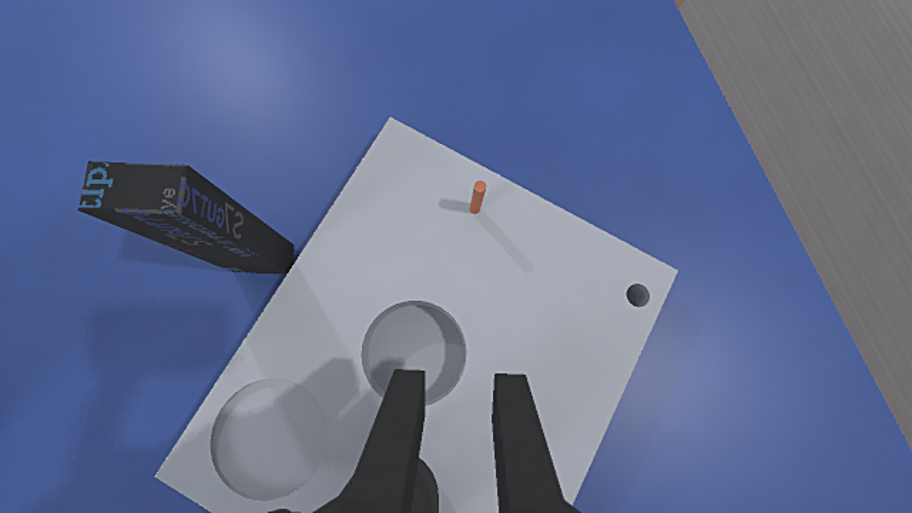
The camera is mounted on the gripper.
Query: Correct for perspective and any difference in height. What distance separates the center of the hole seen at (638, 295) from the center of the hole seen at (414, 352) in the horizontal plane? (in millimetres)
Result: 104 mm
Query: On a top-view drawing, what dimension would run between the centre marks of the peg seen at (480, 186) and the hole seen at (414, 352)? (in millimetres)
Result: 71 mm
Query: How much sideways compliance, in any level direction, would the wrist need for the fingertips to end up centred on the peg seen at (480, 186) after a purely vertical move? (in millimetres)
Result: 79 mm
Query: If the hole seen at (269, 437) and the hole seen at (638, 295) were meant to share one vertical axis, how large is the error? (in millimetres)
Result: 170 mm
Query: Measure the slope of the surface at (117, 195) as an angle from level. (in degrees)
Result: 0°
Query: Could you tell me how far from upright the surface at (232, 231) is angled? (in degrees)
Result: 0°
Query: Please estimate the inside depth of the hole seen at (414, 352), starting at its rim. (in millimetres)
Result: 19 mm
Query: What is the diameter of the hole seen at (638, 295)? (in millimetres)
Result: 11 mm
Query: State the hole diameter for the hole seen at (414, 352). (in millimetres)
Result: 45 mm
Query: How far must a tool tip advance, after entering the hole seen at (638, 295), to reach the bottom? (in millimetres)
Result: 14 mm
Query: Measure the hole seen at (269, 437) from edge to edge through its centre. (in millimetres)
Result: 48 mm
